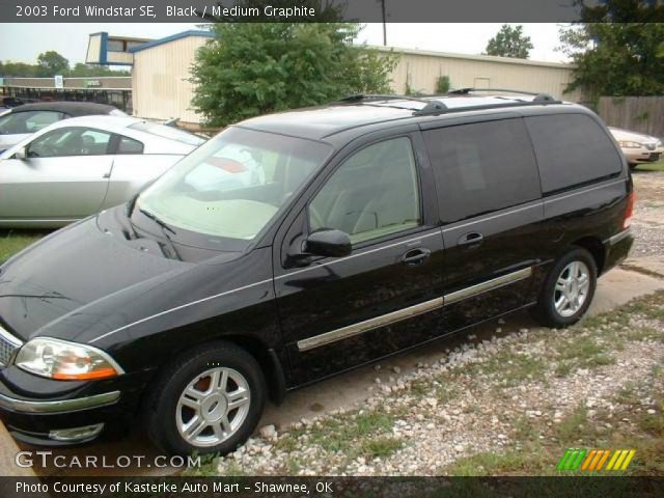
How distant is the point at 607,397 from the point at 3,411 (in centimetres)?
342

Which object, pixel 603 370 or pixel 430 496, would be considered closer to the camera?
pixel 430 496

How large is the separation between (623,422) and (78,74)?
6870 centimetres

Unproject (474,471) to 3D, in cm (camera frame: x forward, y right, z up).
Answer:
(310, 72, -113)

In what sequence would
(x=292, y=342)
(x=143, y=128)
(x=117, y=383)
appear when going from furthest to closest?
(x=143, y=128) → (x=292, y=342) → (x=117, y=383)

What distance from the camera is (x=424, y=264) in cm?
381

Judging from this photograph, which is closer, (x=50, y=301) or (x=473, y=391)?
(x=50, y=301)

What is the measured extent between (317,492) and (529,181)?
8.78 feet

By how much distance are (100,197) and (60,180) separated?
1.57 ft

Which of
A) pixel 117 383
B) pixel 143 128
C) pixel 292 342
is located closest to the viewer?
pixel 117 383

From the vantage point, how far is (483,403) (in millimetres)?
3807

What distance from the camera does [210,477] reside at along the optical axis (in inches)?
121

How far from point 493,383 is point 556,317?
1126 millimetres

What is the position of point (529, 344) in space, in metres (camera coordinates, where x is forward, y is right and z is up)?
(4.66, 1.51, -0.73)

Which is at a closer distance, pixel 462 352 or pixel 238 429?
pixel 238 429

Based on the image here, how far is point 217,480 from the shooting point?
304cm

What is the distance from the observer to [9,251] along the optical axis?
640cm

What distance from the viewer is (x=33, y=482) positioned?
116 inches

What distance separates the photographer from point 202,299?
304cm

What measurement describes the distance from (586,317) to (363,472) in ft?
9.52

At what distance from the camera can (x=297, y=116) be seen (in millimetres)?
4234

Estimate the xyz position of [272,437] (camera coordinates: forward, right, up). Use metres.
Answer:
(3.45, -0.34, -1.06)

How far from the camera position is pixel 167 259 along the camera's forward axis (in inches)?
128
